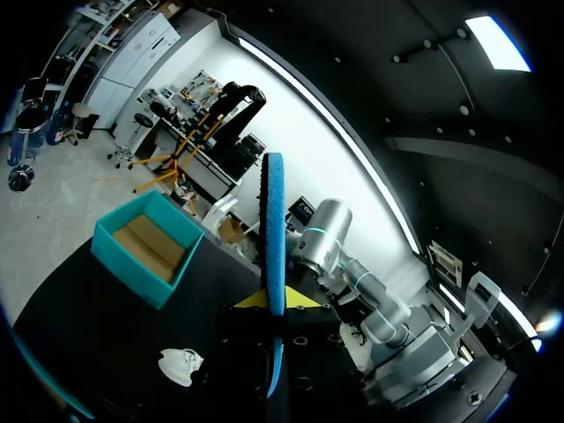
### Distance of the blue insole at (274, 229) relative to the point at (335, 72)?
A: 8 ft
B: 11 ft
B

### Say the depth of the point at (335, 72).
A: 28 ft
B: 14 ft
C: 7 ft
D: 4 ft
C

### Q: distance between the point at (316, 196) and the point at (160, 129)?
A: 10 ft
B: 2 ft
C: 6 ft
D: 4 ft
A

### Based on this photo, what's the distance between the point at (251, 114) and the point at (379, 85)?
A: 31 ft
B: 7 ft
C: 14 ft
B

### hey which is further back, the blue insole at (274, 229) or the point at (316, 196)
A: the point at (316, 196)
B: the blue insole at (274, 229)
A

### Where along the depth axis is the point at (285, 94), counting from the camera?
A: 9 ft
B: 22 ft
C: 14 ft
A

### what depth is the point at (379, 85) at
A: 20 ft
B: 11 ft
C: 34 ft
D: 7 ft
D

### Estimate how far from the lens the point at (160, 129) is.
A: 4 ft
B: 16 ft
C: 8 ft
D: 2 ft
C

